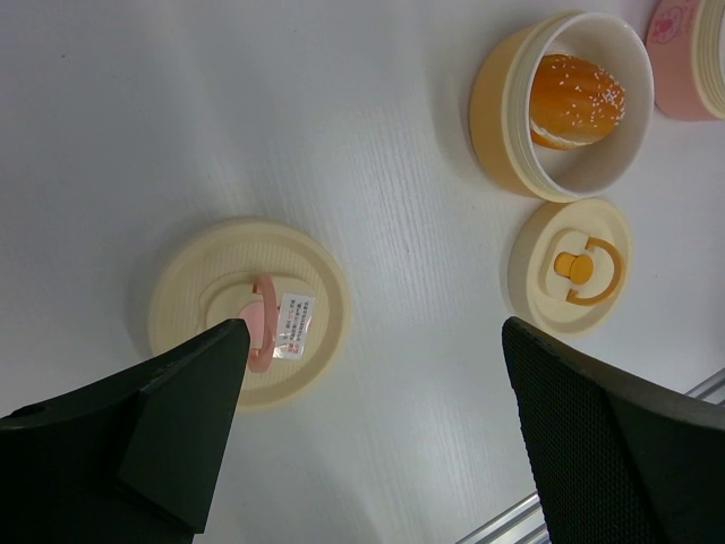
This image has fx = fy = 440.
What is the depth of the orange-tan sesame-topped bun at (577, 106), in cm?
26.5
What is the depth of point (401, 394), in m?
0.322
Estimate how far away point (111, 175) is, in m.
0.221
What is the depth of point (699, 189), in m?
0.411
